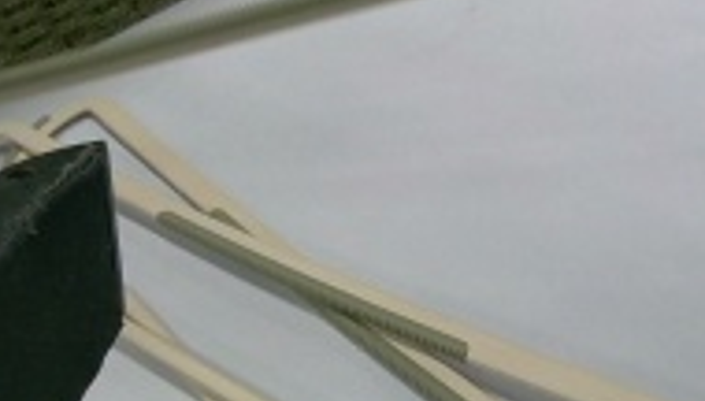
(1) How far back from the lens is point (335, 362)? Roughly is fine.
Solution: 28 centimetres
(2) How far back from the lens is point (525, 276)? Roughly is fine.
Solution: 29 centimetres
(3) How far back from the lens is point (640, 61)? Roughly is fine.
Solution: 38 centimetres
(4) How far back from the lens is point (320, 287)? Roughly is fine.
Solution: 30 centimetres
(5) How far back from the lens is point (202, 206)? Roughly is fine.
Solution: 35 centimetres
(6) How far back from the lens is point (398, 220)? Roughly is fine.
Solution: 33 centimetres
